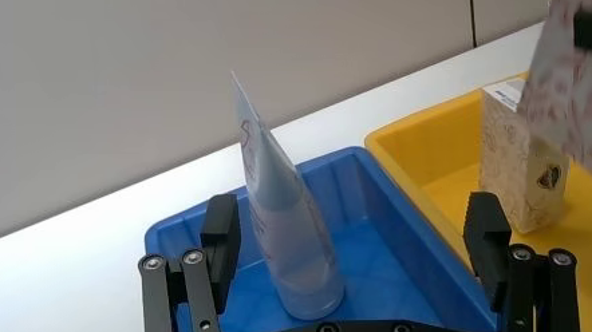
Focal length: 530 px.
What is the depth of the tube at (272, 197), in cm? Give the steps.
True size ≈ 3.5 cm
Endpoints: (251, 205), (305, 185)
Size in pixels = √((305 - 251)² + (205 - 185)²) = 58 px
Depth = focal length · true size / size in pixels = 530 · 3.5 / 58 = 32.0 cm
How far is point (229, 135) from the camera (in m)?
0.59
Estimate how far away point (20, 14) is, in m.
0.44
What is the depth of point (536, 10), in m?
0.70
